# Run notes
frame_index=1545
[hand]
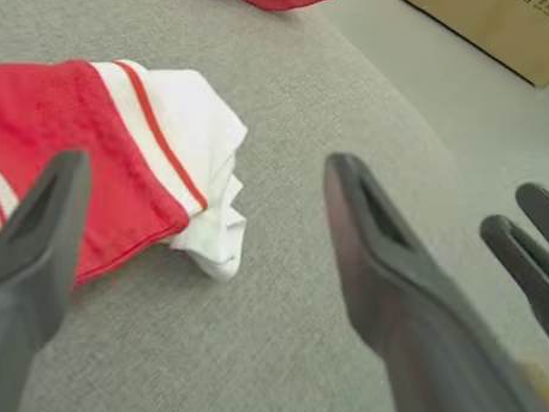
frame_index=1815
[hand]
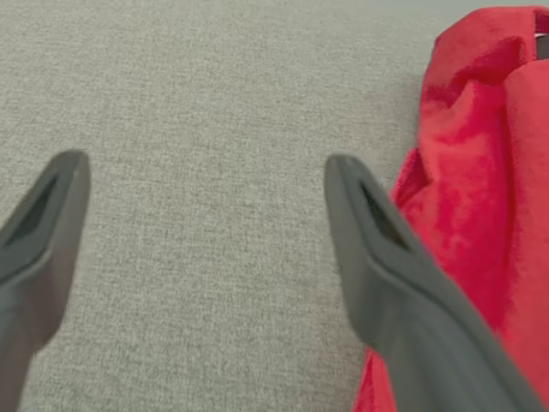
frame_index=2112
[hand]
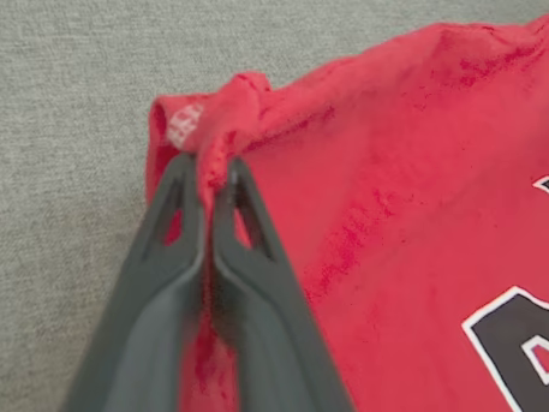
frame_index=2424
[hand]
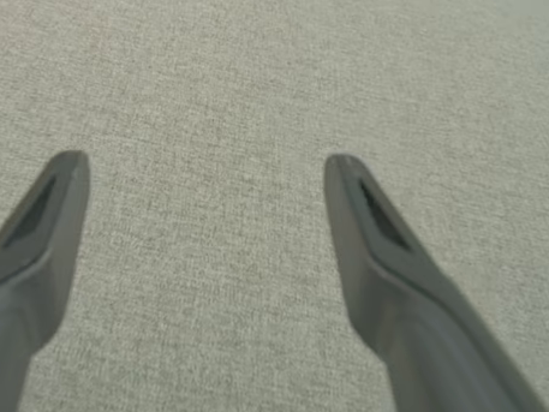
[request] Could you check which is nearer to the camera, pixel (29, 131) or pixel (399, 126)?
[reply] pixel (29, 131)
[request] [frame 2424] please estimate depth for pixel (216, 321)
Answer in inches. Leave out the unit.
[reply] 7.3
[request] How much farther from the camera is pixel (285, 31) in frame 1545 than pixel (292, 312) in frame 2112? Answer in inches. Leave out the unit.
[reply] 13.8
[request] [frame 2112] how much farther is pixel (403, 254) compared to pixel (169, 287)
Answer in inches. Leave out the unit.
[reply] 5.2
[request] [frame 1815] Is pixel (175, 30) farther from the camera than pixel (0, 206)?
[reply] yes
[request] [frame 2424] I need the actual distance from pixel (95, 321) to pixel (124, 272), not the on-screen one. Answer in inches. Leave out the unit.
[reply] 0.7
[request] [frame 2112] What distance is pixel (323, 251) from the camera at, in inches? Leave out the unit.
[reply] 7.4
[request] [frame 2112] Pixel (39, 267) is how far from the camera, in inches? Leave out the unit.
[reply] 5.7
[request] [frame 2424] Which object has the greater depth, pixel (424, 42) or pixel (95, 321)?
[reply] pixel (424, 42)
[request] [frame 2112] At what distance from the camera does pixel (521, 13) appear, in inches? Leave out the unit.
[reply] 13.3
